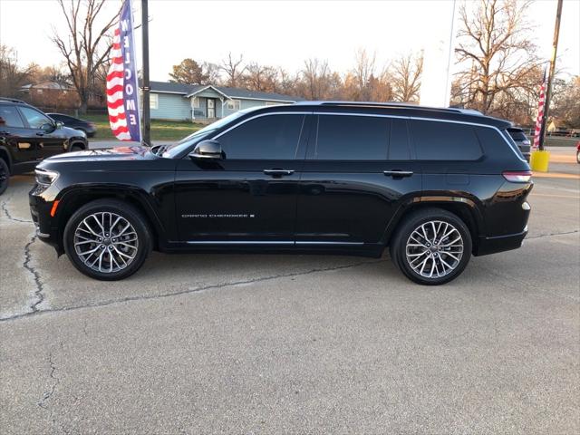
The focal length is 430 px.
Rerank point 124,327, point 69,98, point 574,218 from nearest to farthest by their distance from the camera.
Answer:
1. point 124,327
2. point 574,218
3. point 69,98

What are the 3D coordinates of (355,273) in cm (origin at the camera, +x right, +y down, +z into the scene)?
(77, 65, 508)

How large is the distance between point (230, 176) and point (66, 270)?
6.92ft

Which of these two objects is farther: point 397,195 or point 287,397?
point 397,195

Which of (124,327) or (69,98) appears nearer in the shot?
(124,327)

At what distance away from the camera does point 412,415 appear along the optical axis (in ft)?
8.56

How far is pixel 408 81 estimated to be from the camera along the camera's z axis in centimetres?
6694

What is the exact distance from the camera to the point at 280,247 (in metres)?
4.67

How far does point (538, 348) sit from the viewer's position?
350cm

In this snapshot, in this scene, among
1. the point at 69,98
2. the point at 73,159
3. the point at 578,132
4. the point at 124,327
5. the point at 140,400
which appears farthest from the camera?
the point at 578,132

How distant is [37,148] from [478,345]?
31.5ft

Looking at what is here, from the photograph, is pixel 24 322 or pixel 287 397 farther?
pixel 24 322

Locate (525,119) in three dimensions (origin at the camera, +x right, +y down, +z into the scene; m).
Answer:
(28.12, -11.76, 51.91)

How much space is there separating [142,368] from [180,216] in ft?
6.02

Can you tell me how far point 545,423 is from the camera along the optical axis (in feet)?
8.50

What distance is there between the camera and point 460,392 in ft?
9.37

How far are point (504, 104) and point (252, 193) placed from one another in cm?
4756

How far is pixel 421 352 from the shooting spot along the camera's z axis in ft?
10.9

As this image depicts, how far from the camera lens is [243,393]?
275 centimetres

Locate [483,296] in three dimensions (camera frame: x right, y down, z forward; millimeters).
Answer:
(2015, 826, 4520)

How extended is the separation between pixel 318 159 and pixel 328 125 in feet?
1.29

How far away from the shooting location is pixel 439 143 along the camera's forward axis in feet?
15.5

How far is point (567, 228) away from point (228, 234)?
21.5ft
